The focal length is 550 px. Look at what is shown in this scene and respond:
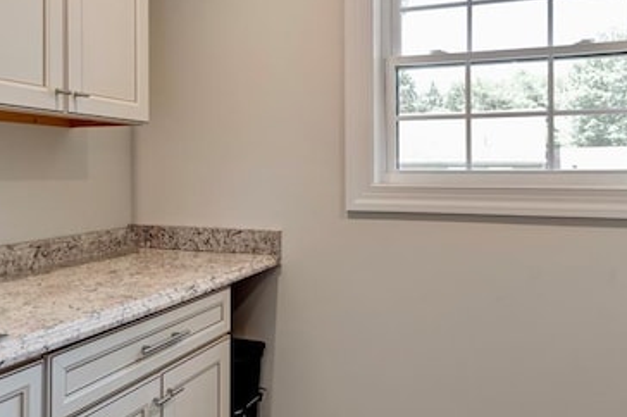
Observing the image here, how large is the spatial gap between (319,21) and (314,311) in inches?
42.2

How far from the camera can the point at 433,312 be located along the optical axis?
1.94 metres

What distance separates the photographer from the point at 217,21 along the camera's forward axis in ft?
7.00

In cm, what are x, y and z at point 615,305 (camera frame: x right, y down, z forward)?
(93, 29, 175)

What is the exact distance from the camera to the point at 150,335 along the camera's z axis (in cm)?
146

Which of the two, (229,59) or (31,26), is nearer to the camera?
(31,26)

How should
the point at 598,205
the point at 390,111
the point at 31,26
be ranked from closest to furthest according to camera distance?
the point at 31,26 < the point at 598,205 < the point at 390,111

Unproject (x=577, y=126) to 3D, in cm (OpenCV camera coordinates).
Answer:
(88, -28, 184)

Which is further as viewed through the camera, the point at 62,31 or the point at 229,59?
the point at 229,59

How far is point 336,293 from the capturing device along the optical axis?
2.05 metres

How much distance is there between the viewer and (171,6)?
2.20m

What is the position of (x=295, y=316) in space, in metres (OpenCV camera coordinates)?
(-0.07, 0.40, 2.12)

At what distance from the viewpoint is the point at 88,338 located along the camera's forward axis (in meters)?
1.25

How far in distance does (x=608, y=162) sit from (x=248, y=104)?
127 cm

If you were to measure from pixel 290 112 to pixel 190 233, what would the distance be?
2.07ft

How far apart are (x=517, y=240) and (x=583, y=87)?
561 mm

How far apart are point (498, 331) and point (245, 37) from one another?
140 cm

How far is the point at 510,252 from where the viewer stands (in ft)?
6.03

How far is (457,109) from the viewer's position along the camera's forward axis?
198 centimetres

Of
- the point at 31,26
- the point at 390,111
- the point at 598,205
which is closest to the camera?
the point at 31,26

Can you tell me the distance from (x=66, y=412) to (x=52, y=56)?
928 mm

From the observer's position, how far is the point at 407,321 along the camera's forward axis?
1.97 metres
